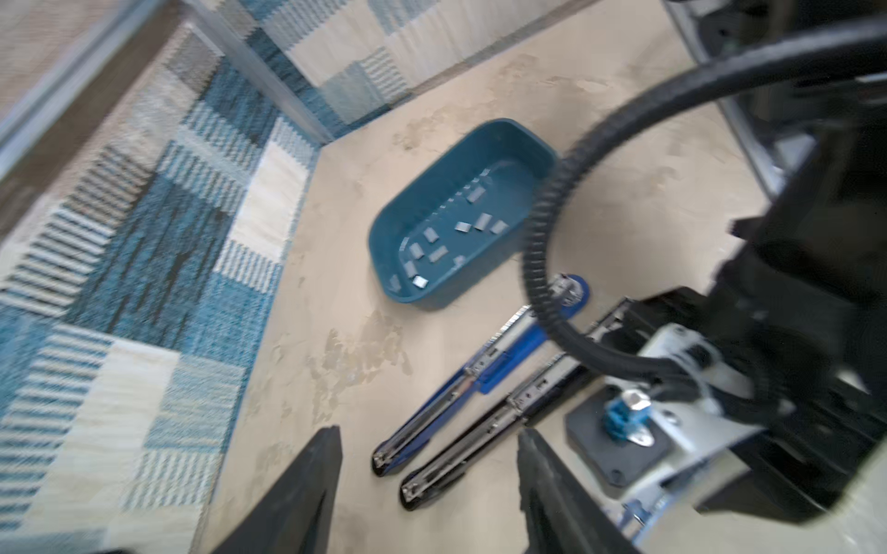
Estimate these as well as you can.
**Question:** Hey, could you tell me where the long blue stapler sits relative to the gripper camera? Give me x, y, z in cm, with the axes defined as x right, y up, z backward.
**Answer:** 5.4, -10.3, -31.6

**Question:** Determine where the staples lies with respect to the gripper's fingertips, reporting x, y, z in cm with camera axes x right, y up, z backward.
**Answer:** 7.8, 10.9, -32.4

